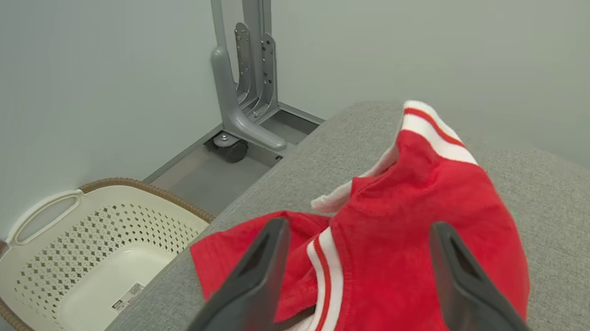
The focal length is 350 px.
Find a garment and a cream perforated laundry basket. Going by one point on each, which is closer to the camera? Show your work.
Garment: at (385, 281), depth ≈ 17.0 cm
Cream perforated laundry basket: at (82, 268), depth ≈ 53.4 cm
Comparison: 17.0 < 53.4
Answer: garment
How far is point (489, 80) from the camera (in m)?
0.550
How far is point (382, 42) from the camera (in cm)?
56.0
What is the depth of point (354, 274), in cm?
16.8
